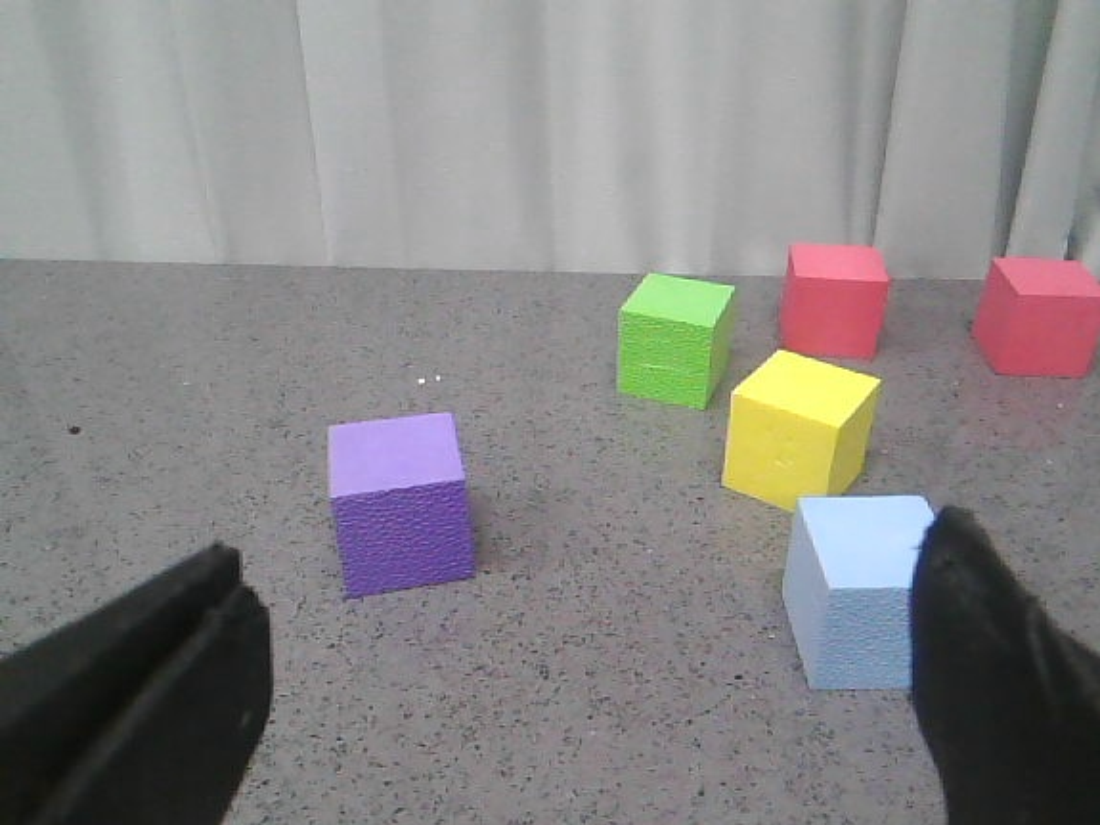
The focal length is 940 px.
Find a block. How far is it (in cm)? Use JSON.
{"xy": [396, 483], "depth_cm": 42.0}
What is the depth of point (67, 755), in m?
0.07
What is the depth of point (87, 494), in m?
0.51
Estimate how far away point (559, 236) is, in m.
0.75
